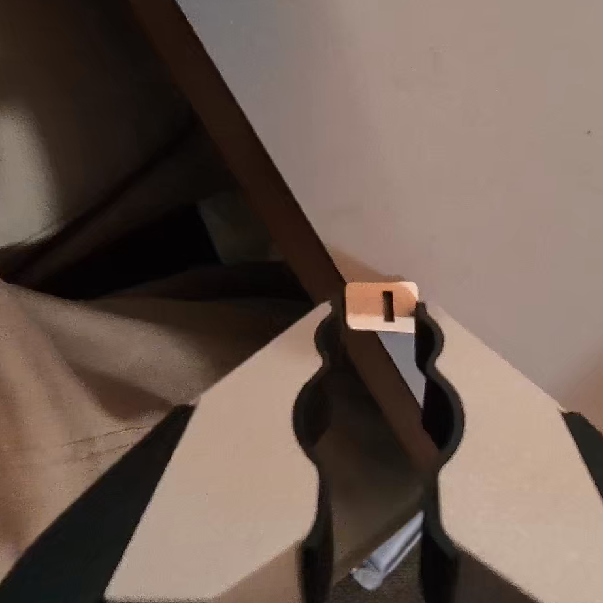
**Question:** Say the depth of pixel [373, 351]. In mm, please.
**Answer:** I'd estimate 157 mm.

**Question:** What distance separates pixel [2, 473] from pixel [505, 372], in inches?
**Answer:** I get 6.8 in.

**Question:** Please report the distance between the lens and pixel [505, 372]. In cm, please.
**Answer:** Approximately 9.7 cm.

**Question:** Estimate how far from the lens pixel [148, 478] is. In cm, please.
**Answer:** Estimated at 8.2 cm.

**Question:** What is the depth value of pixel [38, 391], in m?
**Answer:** I'd say 0.206 m.

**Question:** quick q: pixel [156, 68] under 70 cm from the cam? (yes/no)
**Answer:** Yes.

